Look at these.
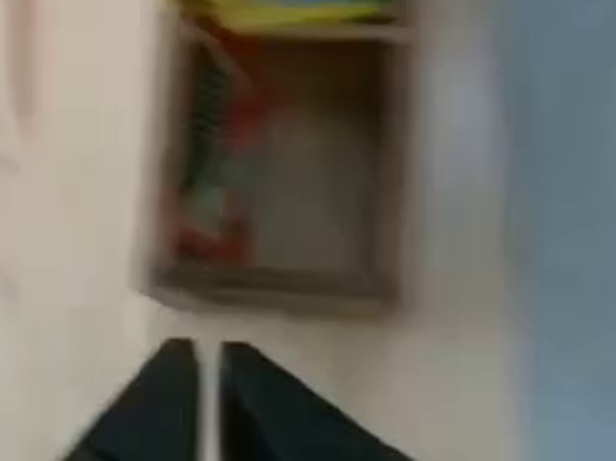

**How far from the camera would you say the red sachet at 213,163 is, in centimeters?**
about 27.7 cm

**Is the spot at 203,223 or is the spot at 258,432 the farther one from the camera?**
the spot at 203,223

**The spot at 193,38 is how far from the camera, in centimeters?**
about 25.1 cm

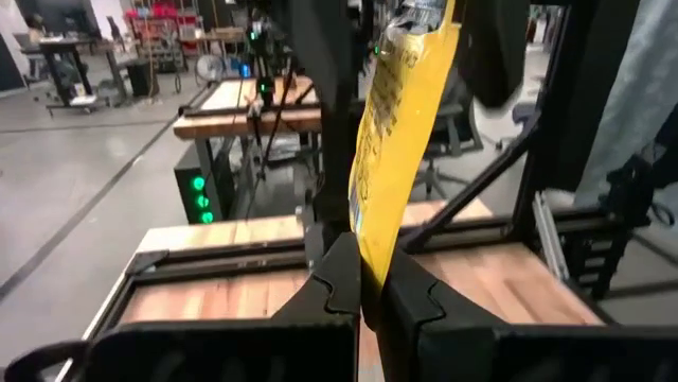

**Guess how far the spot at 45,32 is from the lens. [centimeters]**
about 485.4 cm

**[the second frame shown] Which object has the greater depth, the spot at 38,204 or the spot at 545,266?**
the spot at 38,204

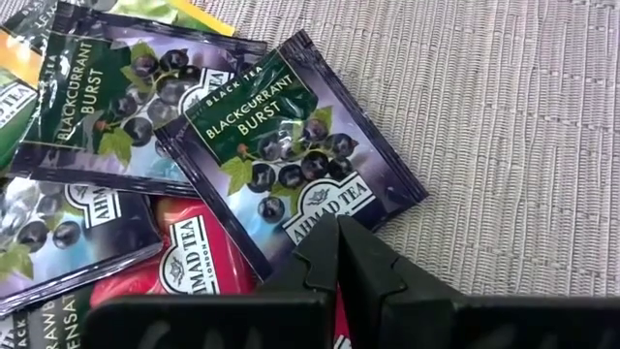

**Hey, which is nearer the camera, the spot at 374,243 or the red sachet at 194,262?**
the spot at 374,243

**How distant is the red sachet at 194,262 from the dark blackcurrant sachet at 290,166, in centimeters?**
about 4.6 cm

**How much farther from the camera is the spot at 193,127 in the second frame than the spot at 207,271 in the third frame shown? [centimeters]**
142.9 cm

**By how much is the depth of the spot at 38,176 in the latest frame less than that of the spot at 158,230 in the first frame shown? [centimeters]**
12.8 cm

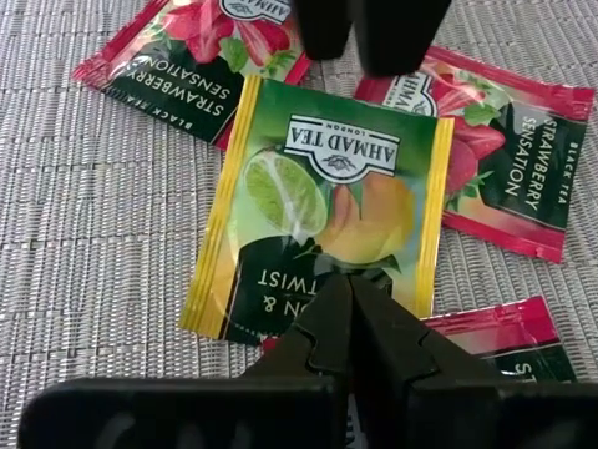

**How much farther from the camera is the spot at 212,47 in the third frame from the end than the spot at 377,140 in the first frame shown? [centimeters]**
513.9 cm

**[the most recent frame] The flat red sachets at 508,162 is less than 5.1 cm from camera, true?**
no

